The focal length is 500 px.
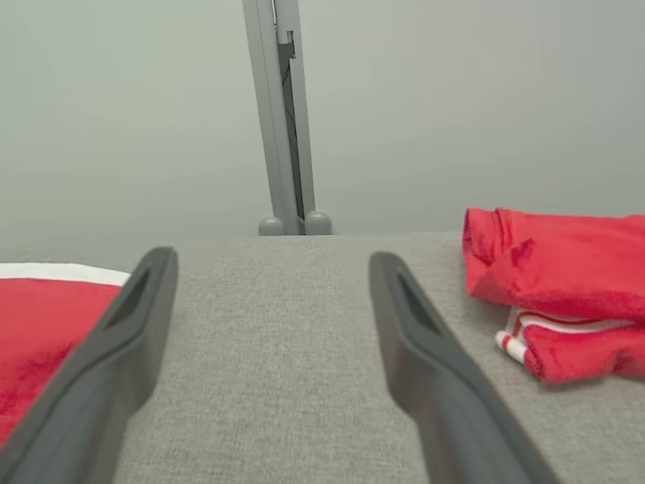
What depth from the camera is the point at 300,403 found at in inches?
9.99

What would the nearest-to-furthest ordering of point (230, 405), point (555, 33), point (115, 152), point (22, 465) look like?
point (22, 465), point (230, 405), point (555, 33), point (115, 152)

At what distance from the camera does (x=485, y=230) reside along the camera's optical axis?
0.341 metres

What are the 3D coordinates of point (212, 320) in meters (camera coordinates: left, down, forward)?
(0.073, 0.052, 0.322)

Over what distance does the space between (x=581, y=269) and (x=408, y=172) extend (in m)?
0.431

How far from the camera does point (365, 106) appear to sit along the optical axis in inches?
26.16

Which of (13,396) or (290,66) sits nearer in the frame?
(13,396)

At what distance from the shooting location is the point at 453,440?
69mm

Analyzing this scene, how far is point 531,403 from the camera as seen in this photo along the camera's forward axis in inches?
9.78

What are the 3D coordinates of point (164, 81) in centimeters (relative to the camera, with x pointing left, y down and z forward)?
(21.8, -22.1, 65.8)

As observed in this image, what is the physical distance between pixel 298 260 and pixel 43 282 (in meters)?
0.188

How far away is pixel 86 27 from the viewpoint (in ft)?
2.075

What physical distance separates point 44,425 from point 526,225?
326mm

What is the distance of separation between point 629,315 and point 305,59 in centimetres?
50.1

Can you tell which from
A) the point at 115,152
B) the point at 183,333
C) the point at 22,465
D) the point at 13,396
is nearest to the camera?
the point at 22,465

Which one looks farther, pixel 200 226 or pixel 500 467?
pixel 200 226

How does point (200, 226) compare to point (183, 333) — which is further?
point (200, 226)

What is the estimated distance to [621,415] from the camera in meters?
0.240

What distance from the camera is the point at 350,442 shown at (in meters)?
0.232

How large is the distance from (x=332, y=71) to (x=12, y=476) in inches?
25.28

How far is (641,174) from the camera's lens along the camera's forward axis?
2.214 feet

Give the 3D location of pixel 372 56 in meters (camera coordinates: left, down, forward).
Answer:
(-0.063, -0.237, 0.633)

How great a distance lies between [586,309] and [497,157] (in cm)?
44.8
